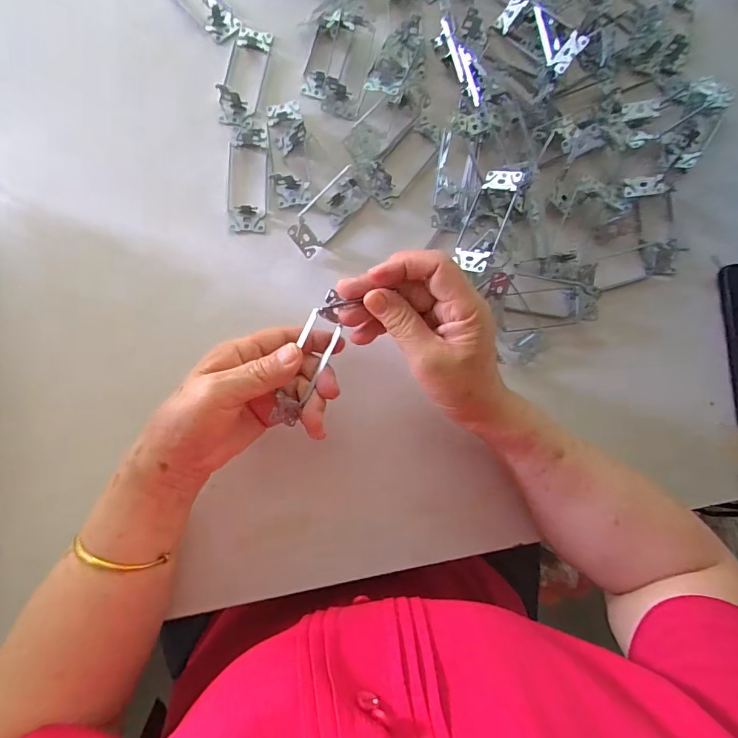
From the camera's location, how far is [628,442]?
0.529m

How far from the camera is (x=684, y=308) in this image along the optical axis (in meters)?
0.457

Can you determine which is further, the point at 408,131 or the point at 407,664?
the point at 408,131

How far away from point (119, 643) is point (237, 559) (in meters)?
0.101

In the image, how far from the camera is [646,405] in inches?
19.75

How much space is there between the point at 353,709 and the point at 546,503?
20.8 cm

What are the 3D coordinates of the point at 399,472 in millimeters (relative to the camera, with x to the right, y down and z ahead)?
(30, 103, 420)

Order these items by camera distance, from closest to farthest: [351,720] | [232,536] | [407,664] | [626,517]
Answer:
[351,720] < [407,664] < [626,517] < [232,536]

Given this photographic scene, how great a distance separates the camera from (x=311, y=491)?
0.413 m

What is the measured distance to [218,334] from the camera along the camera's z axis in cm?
39.2

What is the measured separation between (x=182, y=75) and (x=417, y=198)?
0.878 feet

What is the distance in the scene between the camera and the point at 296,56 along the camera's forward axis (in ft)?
1.392

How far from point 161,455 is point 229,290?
169mm

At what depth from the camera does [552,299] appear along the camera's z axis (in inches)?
16.36

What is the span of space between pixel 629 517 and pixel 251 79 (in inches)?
20.45

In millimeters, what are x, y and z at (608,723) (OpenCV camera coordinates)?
(121, 180, 214)

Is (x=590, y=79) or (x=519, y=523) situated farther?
(x=590, y=79)

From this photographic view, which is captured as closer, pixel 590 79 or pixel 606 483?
pixel 606 483

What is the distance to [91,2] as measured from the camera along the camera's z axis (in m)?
0.433

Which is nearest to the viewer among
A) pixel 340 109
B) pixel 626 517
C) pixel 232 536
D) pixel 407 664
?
pixel 407 664

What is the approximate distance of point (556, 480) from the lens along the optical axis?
0.333m

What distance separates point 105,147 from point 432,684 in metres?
0.525

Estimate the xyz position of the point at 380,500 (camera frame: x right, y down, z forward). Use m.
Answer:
(0.012, 0.131, 0.421)
